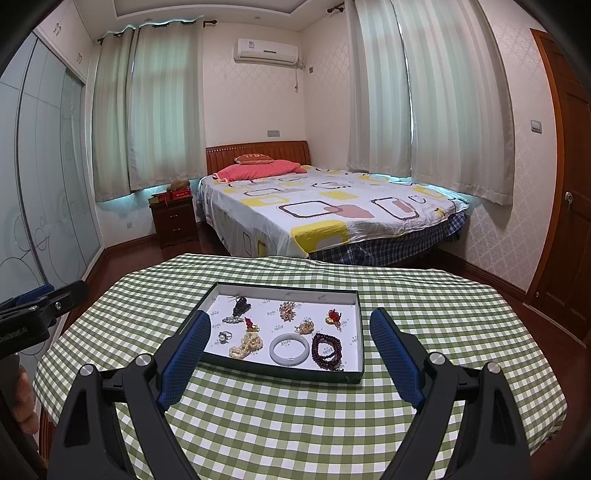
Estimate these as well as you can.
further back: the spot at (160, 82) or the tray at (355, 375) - the spot at (160, 82)
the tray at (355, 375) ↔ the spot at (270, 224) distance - 0.63 metres
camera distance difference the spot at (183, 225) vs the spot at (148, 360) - 2.08 metres
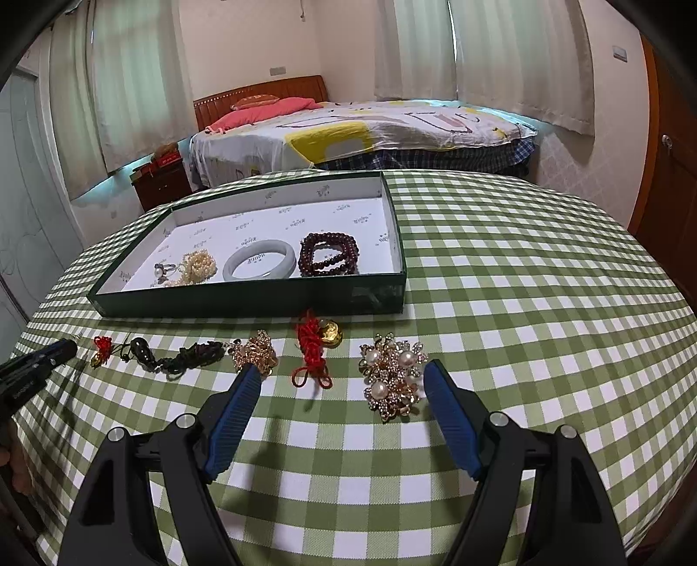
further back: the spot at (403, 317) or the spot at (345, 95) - the spot at (345, 95)
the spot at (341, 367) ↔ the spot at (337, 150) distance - 0.55 metres
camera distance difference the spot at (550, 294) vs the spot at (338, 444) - 0.05 metres
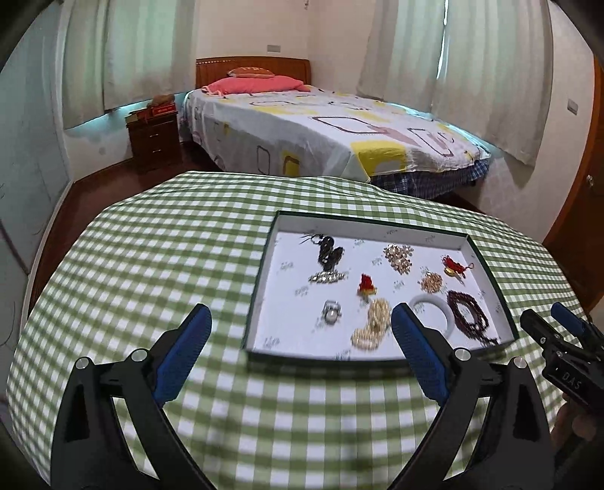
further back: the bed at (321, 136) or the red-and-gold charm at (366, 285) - the bed
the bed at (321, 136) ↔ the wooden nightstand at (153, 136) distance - 1.71 metres
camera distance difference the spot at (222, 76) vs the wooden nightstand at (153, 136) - 0.27 metres
